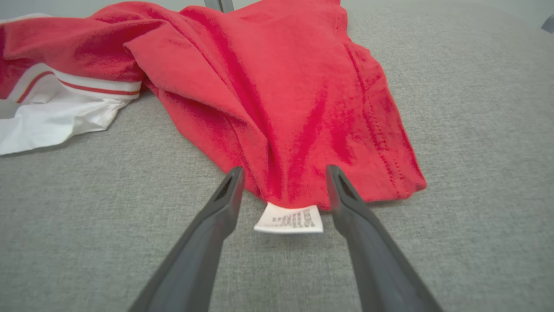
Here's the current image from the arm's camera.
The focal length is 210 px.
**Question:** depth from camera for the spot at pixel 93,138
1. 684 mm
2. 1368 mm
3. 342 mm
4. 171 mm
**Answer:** 4

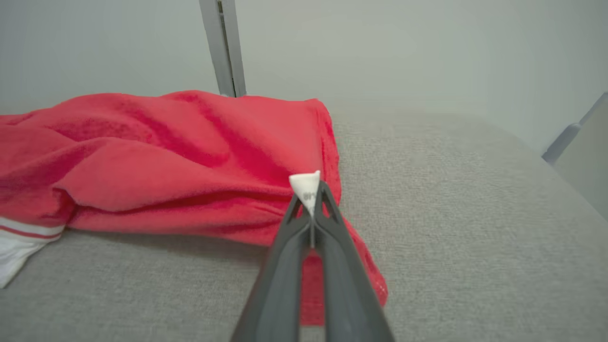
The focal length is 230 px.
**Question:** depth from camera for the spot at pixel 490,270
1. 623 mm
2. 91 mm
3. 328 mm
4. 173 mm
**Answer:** 4

